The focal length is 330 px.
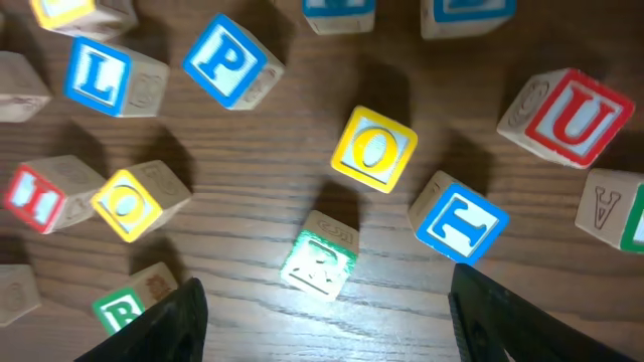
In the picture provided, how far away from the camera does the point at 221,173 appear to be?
0.186m

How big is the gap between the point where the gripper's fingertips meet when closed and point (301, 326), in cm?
11.9

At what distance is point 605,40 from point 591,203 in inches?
2.94

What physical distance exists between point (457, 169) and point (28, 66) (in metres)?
0.246

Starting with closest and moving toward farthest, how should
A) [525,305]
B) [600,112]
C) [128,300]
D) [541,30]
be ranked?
[525,305]
[600,112]
[541,30]
[128,300]

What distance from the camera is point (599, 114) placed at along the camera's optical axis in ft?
0.416

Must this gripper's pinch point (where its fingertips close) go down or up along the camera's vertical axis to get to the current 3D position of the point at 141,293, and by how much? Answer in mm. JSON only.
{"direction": "down", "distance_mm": 28}

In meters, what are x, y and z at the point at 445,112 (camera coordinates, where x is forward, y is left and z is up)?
(0.163, -0.063, 0.034)

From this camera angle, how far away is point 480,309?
0.256ft

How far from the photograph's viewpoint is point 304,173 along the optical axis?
0.179m

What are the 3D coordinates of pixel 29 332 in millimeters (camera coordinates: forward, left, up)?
(231, 206, -109)

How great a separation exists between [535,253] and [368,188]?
0.309ft

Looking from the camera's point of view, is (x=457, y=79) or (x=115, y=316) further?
(x=115, y=316)

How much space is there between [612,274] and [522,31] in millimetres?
132

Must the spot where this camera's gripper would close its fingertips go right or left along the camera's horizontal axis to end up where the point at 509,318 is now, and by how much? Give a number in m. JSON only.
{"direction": "right", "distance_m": 0.040}

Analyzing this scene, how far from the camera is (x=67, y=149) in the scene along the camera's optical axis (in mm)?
197

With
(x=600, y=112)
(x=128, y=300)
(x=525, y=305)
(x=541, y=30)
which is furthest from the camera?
(x=128, y=300)

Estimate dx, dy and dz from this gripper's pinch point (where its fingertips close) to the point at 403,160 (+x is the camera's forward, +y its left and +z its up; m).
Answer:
(0.046, -0.036, 0.043)

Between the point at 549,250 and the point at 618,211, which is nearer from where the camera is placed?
the point at 618,211

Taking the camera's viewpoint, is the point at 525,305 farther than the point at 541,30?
No

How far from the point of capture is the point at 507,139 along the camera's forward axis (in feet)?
0.529

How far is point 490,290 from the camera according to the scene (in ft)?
0.246

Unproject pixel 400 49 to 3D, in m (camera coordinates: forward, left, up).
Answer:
(0.160, -0.040, 0.064)

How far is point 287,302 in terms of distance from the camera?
197 millimetres

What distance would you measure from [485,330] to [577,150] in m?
0.095

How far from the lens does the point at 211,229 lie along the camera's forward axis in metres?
0.194

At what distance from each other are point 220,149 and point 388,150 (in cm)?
9.5
